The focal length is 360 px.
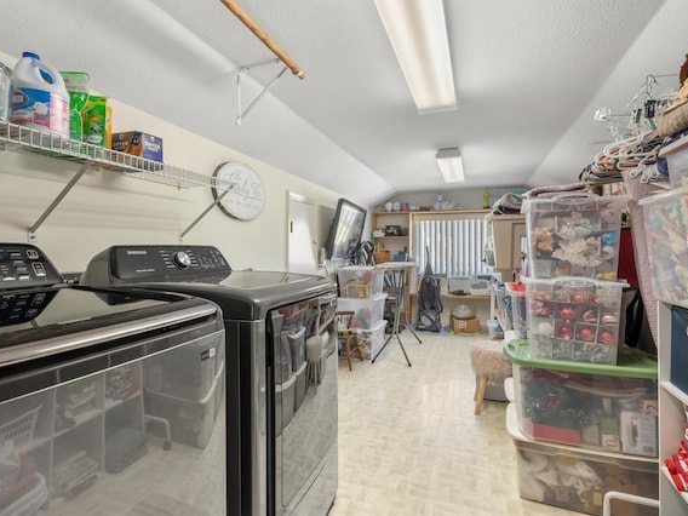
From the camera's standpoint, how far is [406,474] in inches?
80.5

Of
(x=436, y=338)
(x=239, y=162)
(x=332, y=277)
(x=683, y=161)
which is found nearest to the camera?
(x=683, y=161)

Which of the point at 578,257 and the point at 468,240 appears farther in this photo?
the point at 468,240

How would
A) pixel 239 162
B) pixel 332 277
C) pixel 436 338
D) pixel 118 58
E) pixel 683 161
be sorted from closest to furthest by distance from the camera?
pixel 683 161
pixel 118 58
pixel 239 162
pixel 332 277
pixel 436 338

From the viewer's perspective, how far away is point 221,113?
215 cm

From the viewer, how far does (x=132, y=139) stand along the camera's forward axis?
1499 mm

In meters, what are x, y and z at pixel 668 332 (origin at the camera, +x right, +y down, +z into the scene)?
(1.21, 0.28, 1.39)

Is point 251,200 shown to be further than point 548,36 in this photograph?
Yes

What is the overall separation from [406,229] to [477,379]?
3.83 meters

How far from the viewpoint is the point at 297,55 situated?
1.89 metres

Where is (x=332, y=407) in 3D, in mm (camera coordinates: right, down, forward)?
(-54, 691, 1684)

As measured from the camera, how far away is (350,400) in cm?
305

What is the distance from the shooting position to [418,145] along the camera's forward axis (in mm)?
3577

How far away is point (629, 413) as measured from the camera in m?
1.64

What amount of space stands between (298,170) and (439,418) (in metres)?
2.44

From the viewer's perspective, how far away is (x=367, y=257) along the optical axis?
5.52 m

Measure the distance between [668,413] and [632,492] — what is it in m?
0.53

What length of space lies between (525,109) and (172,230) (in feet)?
8.34

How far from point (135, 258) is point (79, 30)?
0.88 metres

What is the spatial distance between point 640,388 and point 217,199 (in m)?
2.32

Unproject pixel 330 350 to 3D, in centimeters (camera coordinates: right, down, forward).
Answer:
(-6, 41, 161)

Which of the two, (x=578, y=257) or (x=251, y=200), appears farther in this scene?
(x=251, y=200)

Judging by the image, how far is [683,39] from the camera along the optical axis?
1.64 metres
